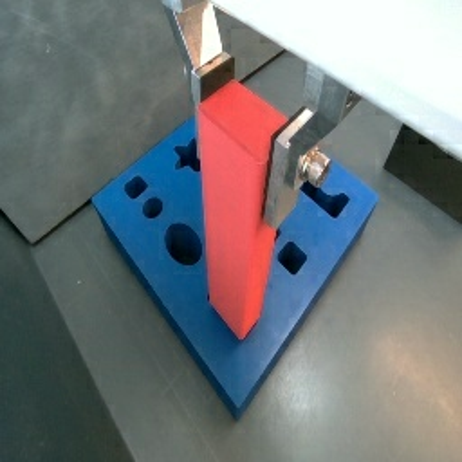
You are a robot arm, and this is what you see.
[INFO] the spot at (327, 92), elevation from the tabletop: 23.1 centimetres
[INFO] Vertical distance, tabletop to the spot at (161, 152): 5.0 centimetres
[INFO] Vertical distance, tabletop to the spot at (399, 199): 0.0 centimetres
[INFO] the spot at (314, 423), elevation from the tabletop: 0.0 centimetres
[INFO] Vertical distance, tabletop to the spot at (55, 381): 4.9 centimetres
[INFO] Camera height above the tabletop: 29.0 centimetres
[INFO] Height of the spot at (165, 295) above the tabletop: 5.0 centimetres
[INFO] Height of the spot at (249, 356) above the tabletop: 5.0 centimetres
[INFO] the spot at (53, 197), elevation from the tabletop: 2.3 centimetres
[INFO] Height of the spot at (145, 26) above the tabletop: 9.8 centimetres
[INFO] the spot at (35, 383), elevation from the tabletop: 7.0 centimetres
